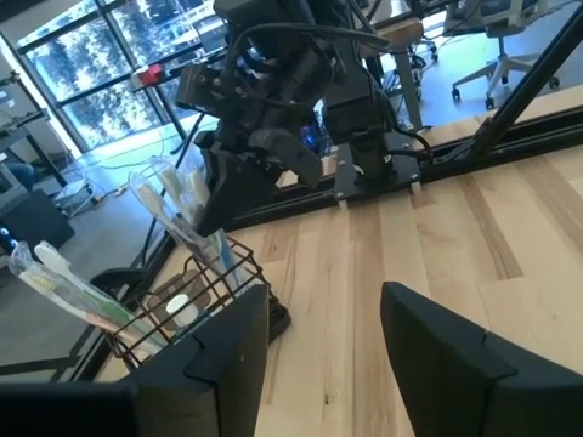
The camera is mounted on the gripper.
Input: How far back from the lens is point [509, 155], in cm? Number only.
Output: 52.7
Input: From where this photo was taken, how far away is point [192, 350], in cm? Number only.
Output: 6.6
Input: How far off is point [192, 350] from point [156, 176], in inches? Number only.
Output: 13.8
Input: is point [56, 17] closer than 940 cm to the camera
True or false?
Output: True.
